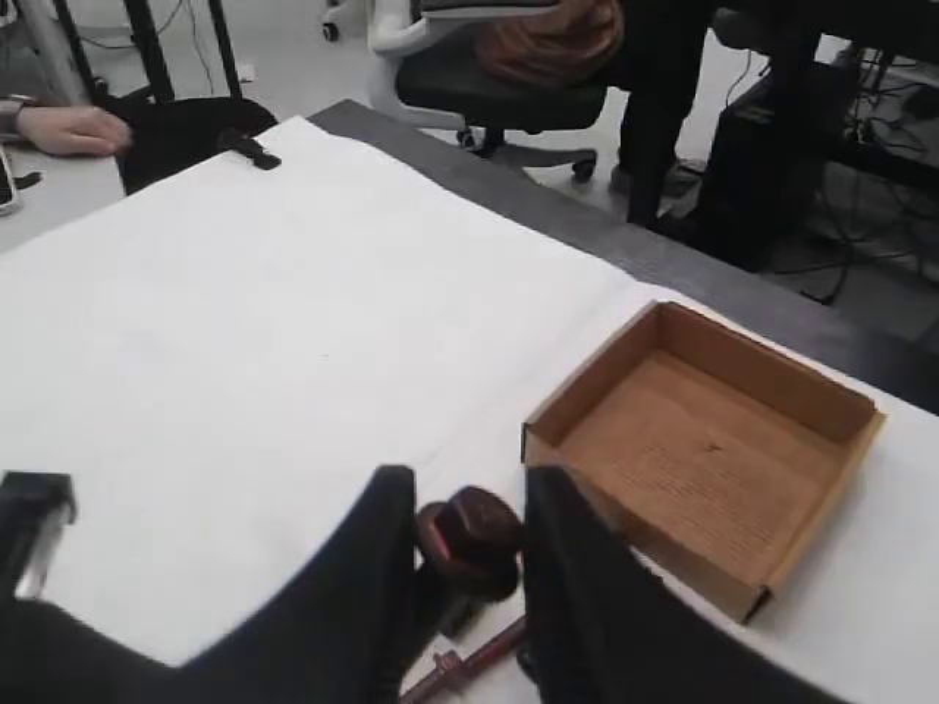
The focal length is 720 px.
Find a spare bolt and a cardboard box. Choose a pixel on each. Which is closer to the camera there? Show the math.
Spare bolt: pixel (462, 668), depth ≈ 34.5 cm
Cardboard box: pixel (719, 442), depth ≈ 45.6 cm
Comparison: 34.5 < 45.6
Closer to the camera: spare bolt
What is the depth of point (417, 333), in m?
0.527
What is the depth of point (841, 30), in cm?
111.4
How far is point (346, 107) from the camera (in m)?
0.786
